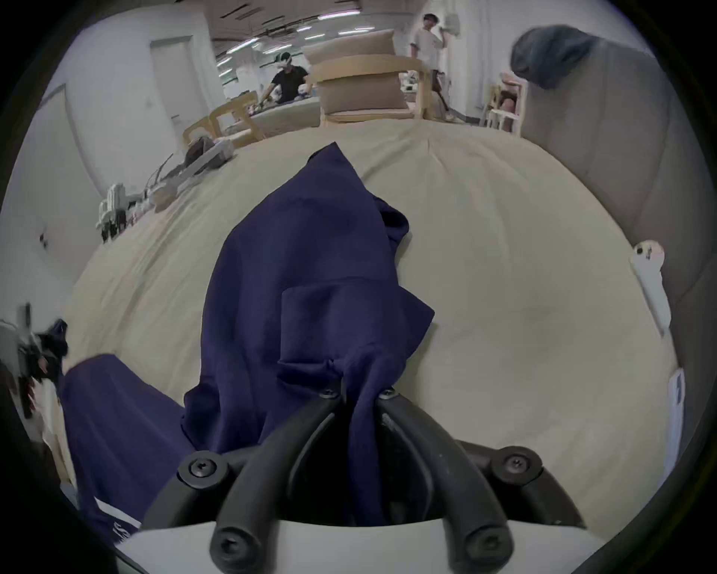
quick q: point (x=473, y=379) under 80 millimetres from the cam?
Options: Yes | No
No

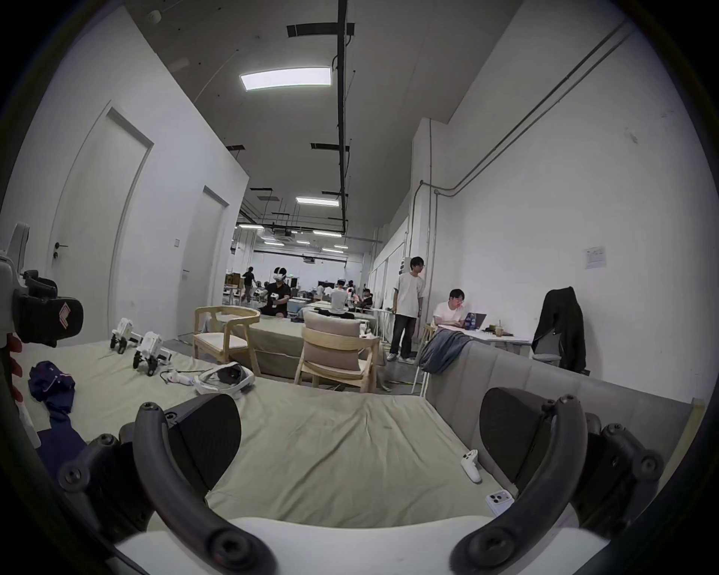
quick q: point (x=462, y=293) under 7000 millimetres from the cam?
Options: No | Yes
Yes

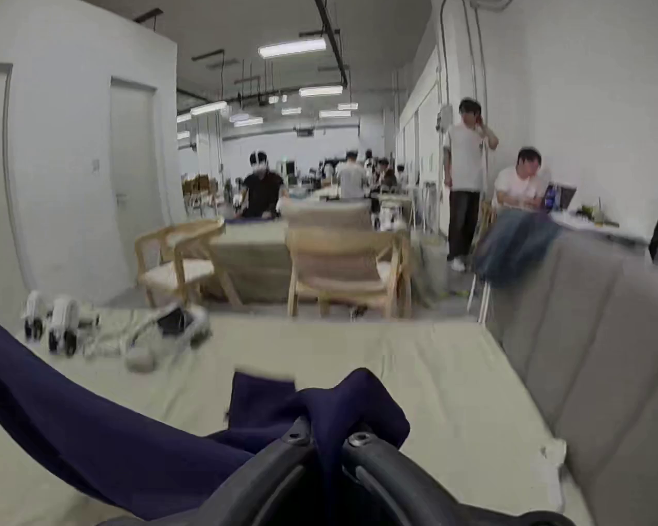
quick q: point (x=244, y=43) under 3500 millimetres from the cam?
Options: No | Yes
No

